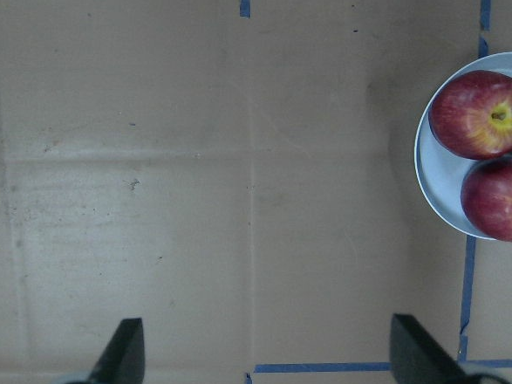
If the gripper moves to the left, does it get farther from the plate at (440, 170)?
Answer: Yes
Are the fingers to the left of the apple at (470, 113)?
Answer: Yes
